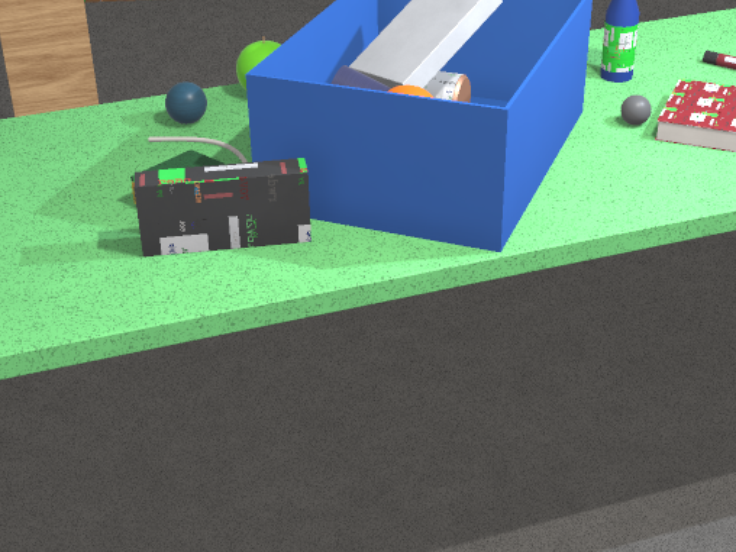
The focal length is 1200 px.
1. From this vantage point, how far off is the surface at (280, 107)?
The distance between the lens and the surface at (280, 107) is 4 feet.
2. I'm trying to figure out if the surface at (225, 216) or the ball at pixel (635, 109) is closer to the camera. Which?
Between the surface at (225, 216) and the ball at pixel (635, 109), the one more in the foreground is the surface at (225, 216).
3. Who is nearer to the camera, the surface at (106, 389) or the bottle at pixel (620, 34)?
Of the two, the surface at (106, 389) and the bottle at pixel (620, 34), the one nearest the camera is the bottle at pixel (620, 34).
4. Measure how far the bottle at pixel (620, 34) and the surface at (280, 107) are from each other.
The segment joining the bottle at pixel (620, 34) and the surface at (280, 107) has a length of 2 feet.
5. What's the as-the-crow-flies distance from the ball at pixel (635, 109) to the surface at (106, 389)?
The estimated distance from the surface at (106, 389) to the ball at pixel (635, 109) is 4 feet.
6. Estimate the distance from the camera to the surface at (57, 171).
The scene depth at the surface at (57, 171) is 5 feet.
